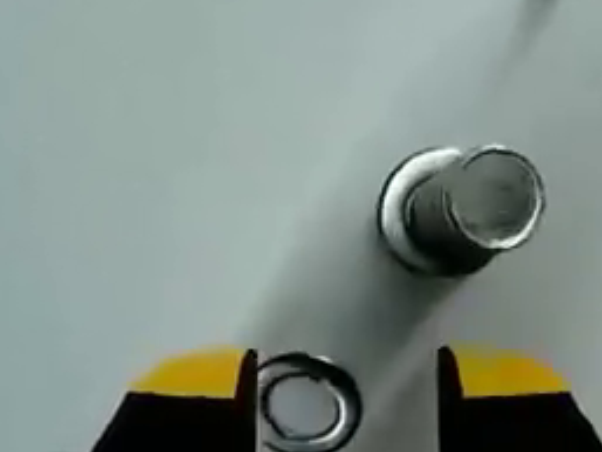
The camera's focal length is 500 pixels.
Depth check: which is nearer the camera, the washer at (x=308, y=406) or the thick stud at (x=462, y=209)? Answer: The nearer to the camera, of the washer at (x=308, y=406) and the thick stud at (x=462, y=209), is the thick stud.
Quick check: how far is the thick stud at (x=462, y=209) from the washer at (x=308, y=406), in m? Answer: A straight line from the thick stud at (x=462, y=209) to the washer at (x=308, y=406) would be 0.094 m long.
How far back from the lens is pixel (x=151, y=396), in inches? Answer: Pixel (x=151, y=396) lies at roughly 3.5 in from the camera.
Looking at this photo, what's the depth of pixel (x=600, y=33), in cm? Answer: The z-distance from the camera to pixel (x=600, y=33) is 13.8 cm.
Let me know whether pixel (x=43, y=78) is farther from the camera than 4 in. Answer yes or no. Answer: Yes
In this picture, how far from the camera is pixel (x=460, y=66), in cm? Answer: Measured from the camera, pixel (x=460, y=66) is 14.5 cm away.
